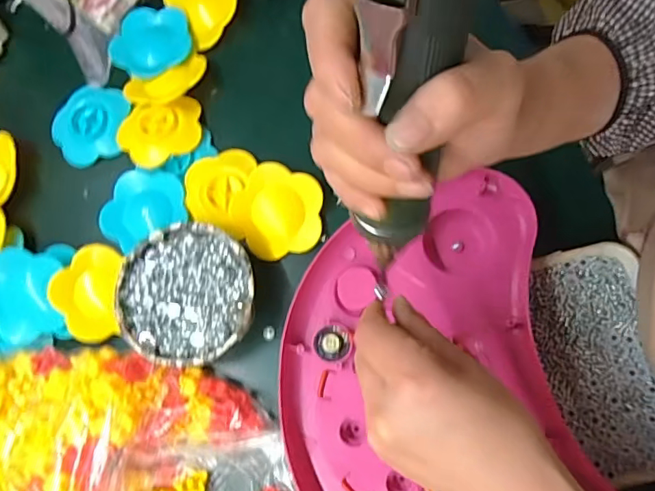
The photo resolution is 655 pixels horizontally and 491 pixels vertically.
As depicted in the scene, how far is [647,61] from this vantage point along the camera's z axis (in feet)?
0.962

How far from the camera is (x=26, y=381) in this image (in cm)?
42.3

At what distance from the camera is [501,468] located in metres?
0.225

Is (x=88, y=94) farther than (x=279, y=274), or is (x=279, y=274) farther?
(x=88, y=94)

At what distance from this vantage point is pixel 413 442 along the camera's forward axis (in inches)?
9.12

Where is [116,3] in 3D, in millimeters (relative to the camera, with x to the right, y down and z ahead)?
(-207, -236, 521)

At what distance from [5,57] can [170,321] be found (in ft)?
1.191

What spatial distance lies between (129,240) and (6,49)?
27.8 centimetres

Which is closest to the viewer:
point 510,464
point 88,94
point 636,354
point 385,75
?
point 385,75

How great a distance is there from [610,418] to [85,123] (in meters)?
0.528

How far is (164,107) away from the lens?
1.580 feet

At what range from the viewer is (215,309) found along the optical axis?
41.2 cm

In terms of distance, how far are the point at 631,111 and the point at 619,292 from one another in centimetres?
14.3

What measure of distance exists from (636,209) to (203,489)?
41.8 cm

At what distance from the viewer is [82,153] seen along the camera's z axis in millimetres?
499

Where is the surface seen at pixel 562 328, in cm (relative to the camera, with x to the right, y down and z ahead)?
(18.8, 6.7, 38.5)

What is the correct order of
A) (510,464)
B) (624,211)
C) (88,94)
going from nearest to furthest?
1. (510,464)
2. (624,211)
3. (88,94)

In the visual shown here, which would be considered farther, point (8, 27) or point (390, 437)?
point (8, 27)

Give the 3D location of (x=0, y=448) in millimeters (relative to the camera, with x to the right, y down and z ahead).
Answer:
(-265, 166, 406)

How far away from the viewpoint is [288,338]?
1.259 ft

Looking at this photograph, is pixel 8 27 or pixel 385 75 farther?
pixel 8 27

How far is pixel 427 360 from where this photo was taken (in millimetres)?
236

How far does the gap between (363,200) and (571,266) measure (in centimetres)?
24.4
